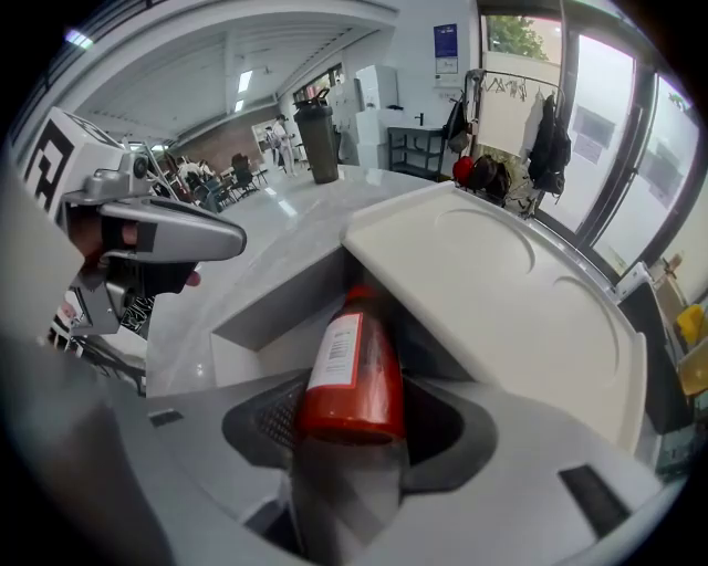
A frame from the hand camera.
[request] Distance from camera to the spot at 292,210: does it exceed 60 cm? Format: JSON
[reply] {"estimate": false}
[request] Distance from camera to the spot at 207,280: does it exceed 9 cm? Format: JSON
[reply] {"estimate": true}
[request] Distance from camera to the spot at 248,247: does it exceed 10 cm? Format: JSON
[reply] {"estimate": true}
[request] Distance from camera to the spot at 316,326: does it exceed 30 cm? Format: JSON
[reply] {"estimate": false}
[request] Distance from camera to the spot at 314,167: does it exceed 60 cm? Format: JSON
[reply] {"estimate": false}
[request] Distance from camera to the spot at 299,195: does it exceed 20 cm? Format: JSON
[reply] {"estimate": true}
